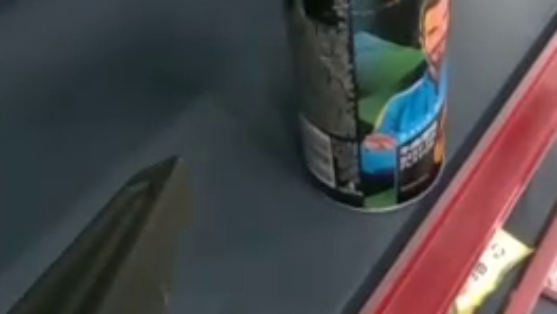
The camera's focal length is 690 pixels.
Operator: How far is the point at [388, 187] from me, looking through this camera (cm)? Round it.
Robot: Approx. 31 centimetres
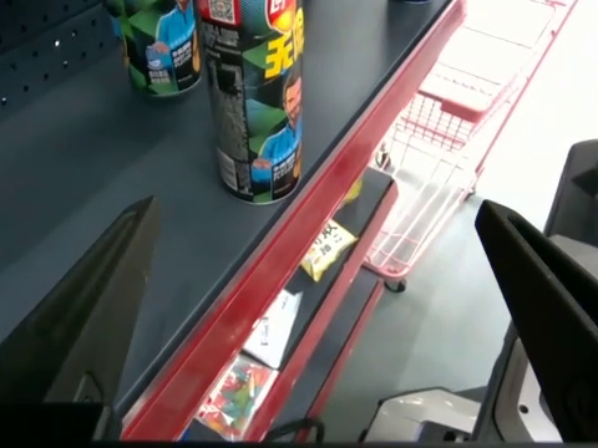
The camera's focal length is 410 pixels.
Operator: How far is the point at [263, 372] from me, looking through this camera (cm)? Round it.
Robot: Approx. 65 centimetres
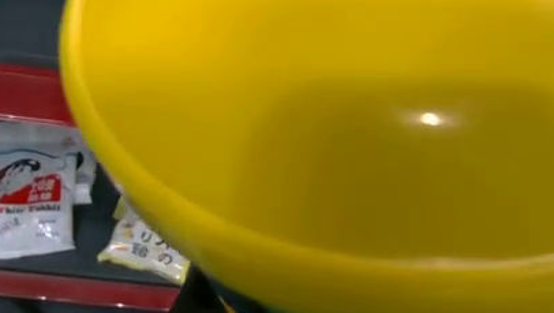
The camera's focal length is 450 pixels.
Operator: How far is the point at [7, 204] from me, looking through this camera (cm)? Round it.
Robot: Approx. 69 centimetres
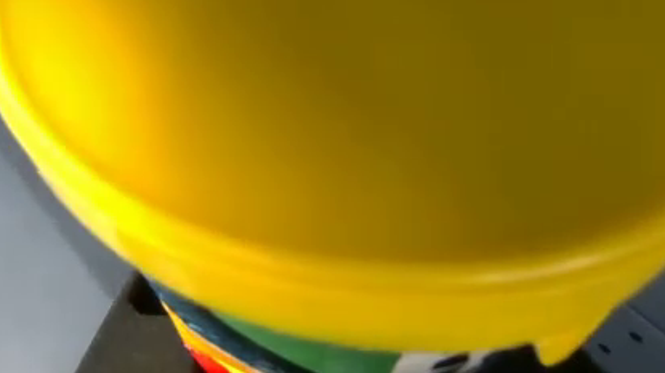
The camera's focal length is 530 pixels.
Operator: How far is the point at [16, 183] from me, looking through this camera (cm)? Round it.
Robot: Approx. 28 centimetres
